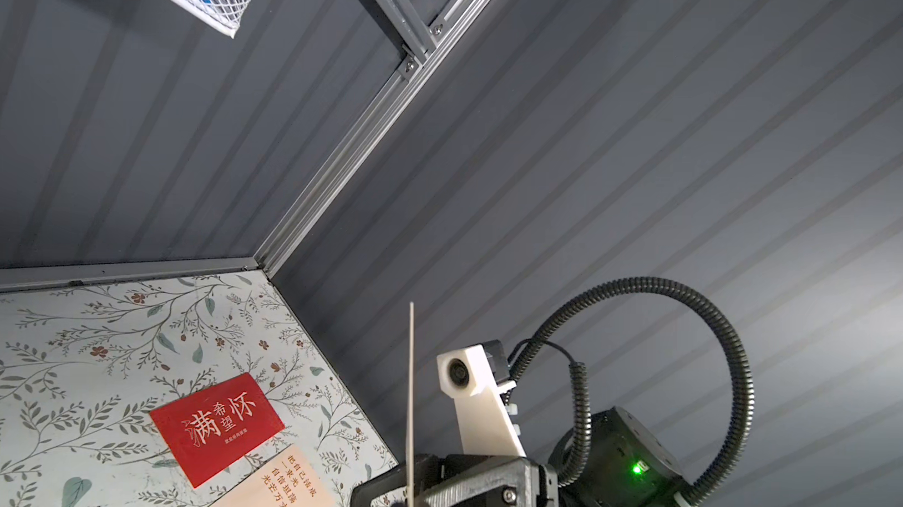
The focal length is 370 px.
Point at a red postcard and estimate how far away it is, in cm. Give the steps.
Pixel: (216, 423)
Endpoints: (171, 451), (263, 393)
Apparent size = sqrt((263 - 171)**2 + (451 - 393)**2) = 109 px
Real size ~ 13.2 cm
Depth = focal length * real size / apparent size = 370 * 13.2 / 109 = 44.8 cm
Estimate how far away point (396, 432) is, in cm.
71.4
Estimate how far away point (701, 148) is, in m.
0.49
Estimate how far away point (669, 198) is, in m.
0.51
